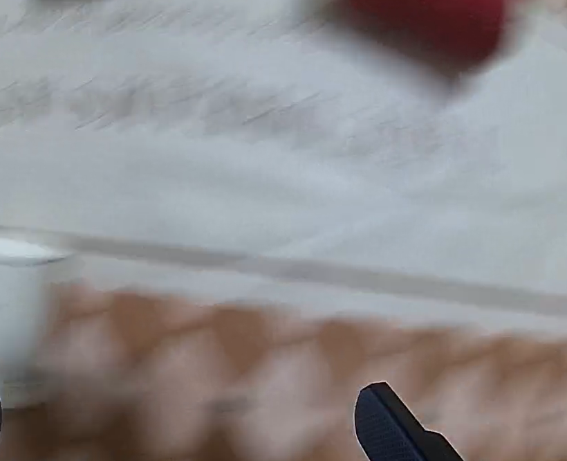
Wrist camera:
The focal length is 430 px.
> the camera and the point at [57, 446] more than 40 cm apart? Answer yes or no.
no
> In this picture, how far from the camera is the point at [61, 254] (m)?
0.220 m
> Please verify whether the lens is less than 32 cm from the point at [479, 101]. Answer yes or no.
yes
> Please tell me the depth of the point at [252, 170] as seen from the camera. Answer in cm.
23.1 cm
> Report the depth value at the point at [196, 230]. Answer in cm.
22.7 cm
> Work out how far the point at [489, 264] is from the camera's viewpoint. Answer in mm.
242 mm
